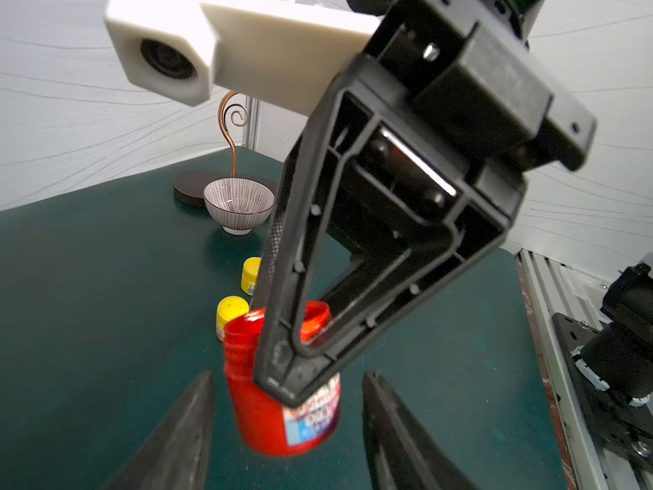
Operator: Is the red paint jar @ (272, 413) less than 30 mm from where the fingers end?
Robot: yes
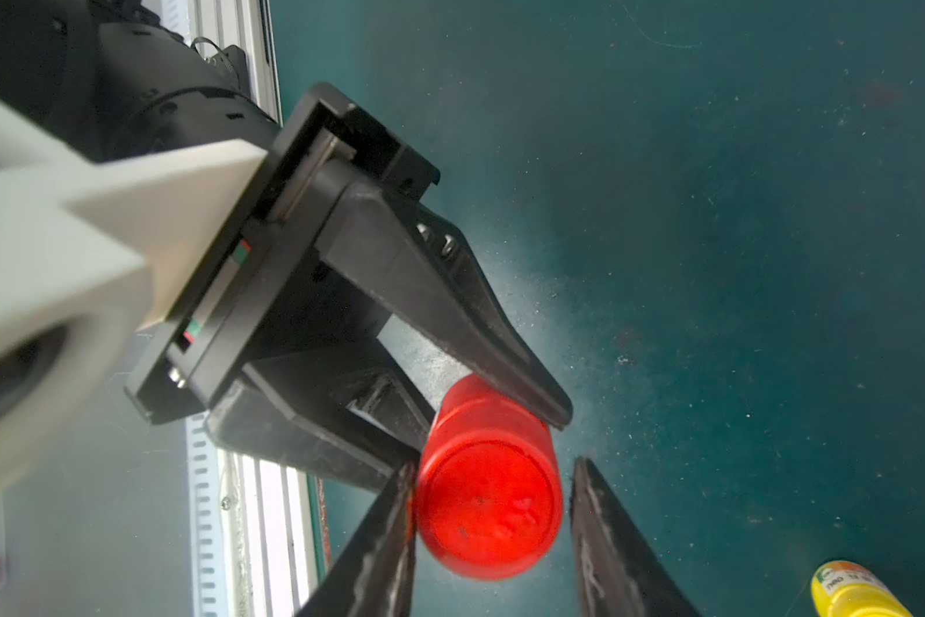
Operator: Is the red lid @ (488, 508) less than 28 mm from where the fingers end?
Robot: yes
